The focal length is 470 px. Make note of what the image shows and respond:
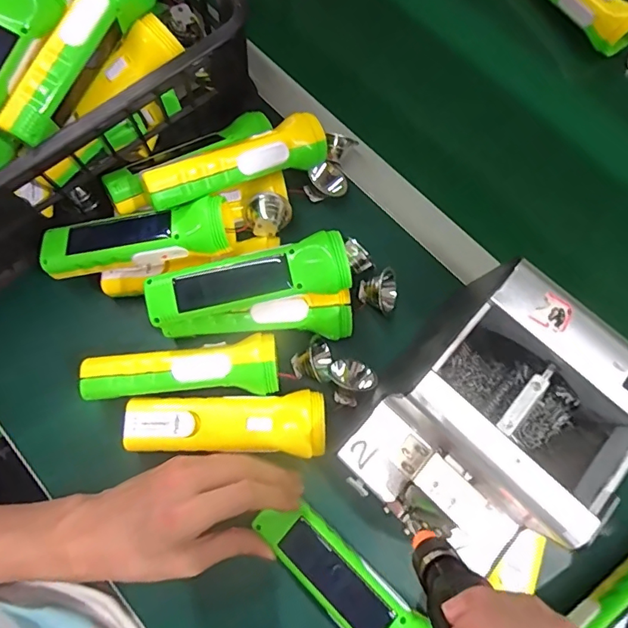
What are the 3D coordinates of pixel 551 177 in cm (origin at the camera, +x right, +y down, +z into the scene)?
(52.7, -31.1, 106.2)

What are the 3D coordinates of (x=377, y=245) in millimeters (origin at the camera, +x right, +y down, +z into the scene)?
(64, -72, 482)

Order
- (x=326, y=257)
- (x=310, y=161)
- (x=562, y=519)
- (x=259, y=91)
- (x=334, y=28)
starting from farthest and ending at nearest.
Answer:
(x=334, y=28) > (x=259, y=91) > (x=310, y=161) > (x=326, y=257) > (x=562, y=519)

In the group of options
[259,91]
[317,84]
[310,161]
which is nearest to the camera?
[310,161]

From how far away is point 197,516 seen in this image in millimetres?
346

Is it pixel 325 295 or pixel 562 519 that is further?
pixel 325 295

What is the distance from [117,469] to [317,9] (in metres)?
1.171

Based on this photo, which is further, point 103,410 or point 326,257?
point 103,410

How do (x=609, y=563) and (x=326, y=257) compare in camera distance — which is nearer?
(x=326, y=257)

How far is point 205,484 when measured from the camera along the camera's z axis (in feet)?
1.195

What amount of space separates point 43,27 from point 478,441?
40.8 centimetres

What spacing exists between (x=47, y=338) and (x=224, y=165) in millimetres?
238

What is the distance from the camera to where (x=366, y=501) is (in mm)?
425

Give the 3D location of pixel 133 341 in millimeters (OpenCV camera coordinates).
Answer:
(-173, 24, 448)

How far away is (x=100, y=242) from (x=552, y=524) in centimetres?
37.0

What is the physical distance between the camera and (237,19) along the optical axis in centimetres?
35.1

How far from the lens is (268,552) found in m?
0.392

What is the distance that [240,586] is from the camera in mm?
416

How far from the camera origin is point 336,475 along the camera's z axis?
42.5 centimetres

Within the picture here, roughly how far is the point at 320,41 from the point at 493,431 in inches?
48.56

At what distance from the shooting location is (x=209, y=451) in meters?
0.397

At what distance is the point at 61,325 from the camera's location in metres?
0.444

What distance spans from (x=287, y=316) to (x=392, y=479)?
14.5cm
